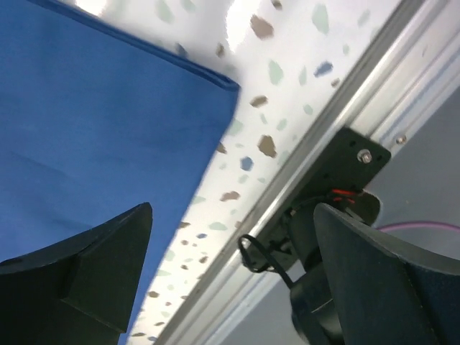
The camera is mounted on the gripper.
Right now, the royal-blue cloth near column 113, row 123 is 12.8 centimeters from the gripper tips.
